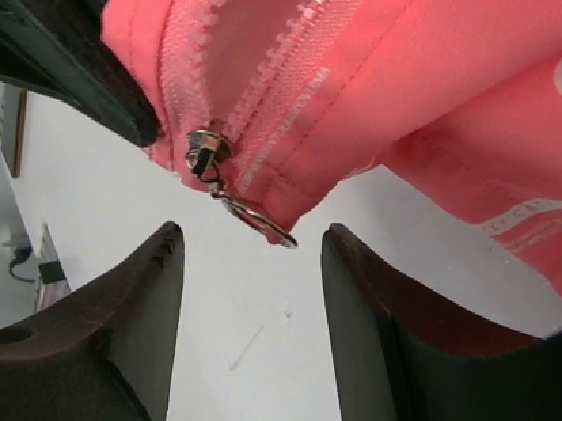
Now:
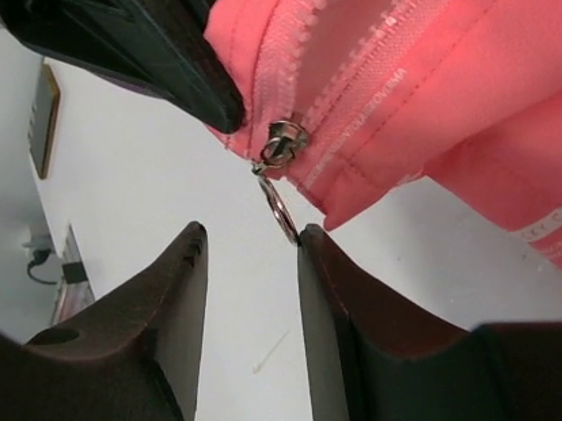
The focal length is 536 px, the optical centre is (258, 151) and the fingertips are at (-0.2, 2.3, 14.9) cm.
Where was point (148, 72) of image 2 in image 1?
[56, 80]
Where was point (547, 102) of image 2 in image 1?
[497, 93]
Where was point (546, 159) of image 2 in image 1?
[498, 154]
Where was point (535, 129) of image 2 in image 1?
[487, 123]
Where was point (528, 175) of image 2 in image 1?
[481, 171]
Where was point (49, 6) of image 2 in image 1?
out of view
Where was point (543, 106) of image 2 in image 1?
[493, 98]
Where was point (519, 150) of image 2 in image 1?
[472, 144]
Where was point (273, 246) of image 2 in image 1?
[248, 248]
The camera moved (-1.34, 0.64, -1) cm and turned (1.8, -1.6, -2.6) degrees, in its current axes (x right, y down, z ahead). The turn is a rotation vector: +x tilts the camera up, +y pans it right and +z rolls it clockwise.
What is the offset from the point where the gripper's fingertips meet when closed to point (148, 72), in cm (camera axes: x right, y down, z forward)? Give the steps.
In image 1: (56, 80)
Lens distortion: small
With the camera's turn undone = (56, 80) rotated by (-1.8, 1.6, 2.6) degrees = (77, 89)
Disparity in x = 77 - 148 = -71 px
Pixels from centre = 77 - 258 = -181 px
Depth = (focal length * move right - pixels from centre * move ahead) / disparity = (536 * (-1.34) - (-181) * (-1)) / (-71) = (-718.24 - 181) / (-71) = -899.24 / (-71) = 12.7 cm
Right of the camera = (x - centre x) * depth / focal length = (148 - 258) * 12.7 / 536 = -2.6 cm
Down from the camera = (y - centre y) * depth / focal length = (72 - 151) * 12.7 / 536 = -1.9 cm
Offset = (right, down, depth) - fingertips = (-2.6, -1.9, 12.7) - (-0.2, 2.3, 14.9) = (-2.4, -4.2, -2.2) cm
Between the fingers? no
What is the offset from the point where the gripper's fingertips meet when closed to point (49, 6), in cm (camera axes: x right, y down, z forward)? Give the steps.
In image 1: out of view, so can't triangulate
Estimated depth ≈ 14.8 cm
Right of the camera = (x - centre x) * depth / focal length = (49 - 258) * 14.8 / 536 = -5.8 cm
Down from the camera = (y - centre y) * depth / focal length = (6 - 151) * 14.8 / 536 = -4.0 cm
Offset = (right, down, depth) - fingertips = (-5.8, -4.0, 14.8) - (-0.2, 2.3, 14.9) = (-5.6, -6.3, -0.1) cm
Between the fingers? no
